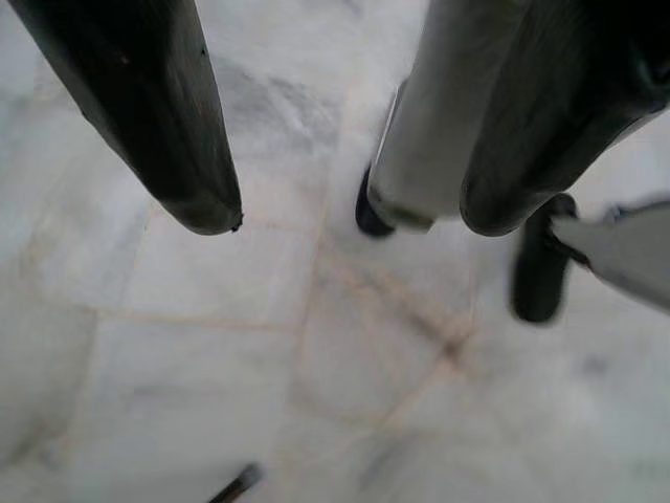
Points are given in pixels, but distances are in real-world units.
A straight line from point (64, 162) to point (138, 263) would be 0.197 m long.
The distance from point (268, 249) to point (282, 152) is 0.145 m.
distance from point (209, 250) to point (528, 322) is roughly 0.462 m
Point (320, 178) is at a depth of 0.604 m.
The distance from the camera to point (209, 250) is 0.596 m.
